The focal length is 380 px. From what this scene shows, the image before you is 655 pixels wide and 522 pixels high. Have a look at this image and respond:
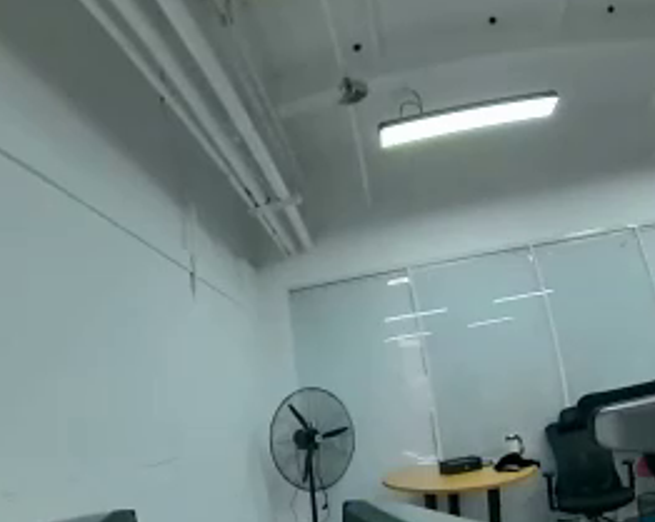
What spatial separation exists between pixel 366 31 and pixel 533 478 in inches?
136.53

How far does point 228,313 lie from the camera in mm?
2584

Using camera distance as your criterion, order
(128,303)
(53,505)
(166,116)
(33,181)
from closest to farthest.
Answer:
(53,505), (33,181), (128,303), (166,116)

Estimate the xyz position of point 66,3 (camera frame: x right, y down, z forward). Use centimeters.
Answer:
(-117.0, -134.1, 143.8)

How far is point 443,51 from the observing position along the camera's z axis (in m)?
2.720

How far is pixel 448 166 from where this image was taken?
11.793ft

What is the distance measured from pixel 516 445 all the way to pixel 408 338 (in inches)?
45.36

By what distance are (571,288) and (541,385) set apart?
2.822 ft

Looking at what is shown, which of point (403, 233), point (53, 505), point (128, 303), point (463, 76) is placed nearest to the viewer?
point (53, 505)

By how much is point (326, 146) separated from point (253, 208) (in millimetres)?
1211

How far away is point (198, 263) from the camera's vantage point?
89.59 inches

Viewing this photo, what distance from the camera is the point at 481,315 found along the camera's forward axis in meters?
3.104

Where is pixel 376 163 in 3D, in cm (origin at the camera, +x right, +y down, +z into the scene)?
(47.0, -92.2, 368.3)

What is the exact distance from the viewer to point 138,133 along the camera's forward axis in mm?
1905

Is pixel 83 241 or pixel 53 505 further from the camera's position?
pixel 83 241

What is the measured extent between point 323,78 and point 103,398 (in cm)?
263.3

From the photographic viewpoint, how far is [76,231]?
1.225m

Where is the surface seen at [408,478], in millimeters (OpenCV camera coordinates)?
(562, 1325, 2151)

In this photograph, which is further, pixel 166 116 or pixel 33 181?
pixel 166 116

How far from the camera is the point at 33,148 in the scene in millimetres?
1083

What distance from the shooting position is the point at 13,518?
2.022ft

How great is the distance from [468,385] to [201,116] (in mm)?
2682

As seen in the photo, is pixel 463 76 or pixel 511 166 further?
pixel 511 166
